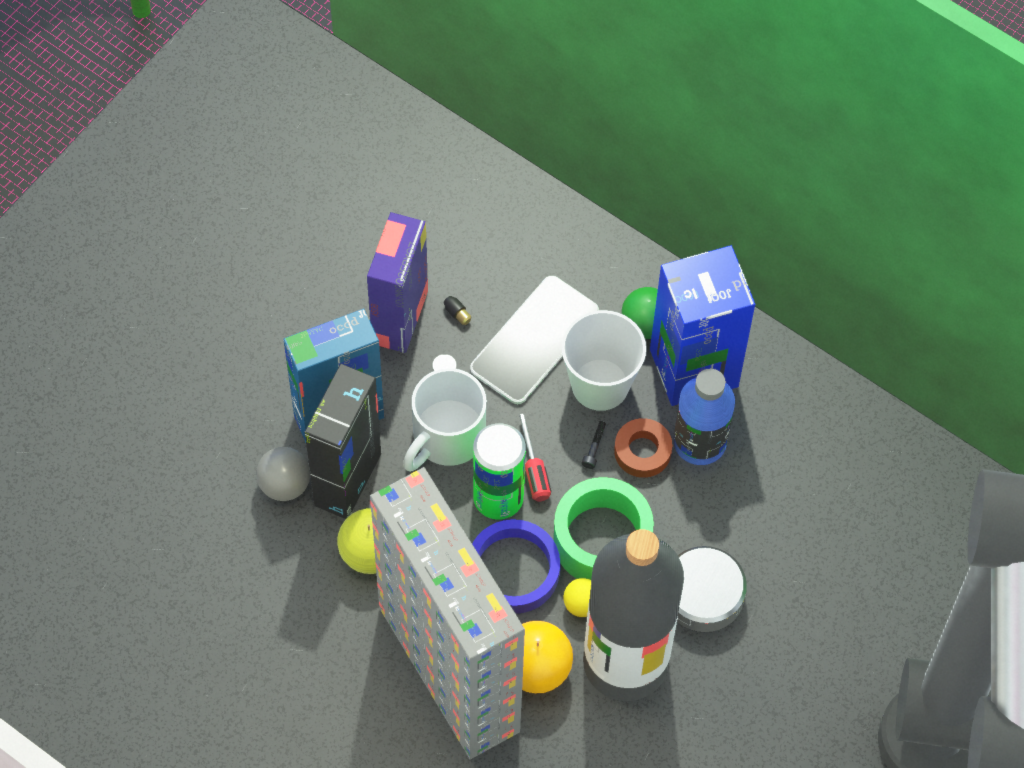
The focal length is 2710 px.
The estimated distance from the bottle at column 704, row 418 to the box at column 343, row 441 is 1.2 feet.
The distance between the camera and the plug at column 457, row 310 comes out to 9.7 feet.
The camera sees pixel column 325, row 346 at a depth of 9.0 feet.
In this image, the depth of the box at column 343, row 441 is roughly 8.8 feet.
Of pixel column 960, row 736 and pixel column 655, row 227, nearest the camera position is pixel column 960, row 736.
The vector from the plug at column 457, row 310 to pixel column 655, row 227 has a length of 1.7 feet.
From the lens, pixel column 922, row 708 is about 8.6 feet away.
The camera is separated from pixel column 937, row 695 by 8.4 feet.
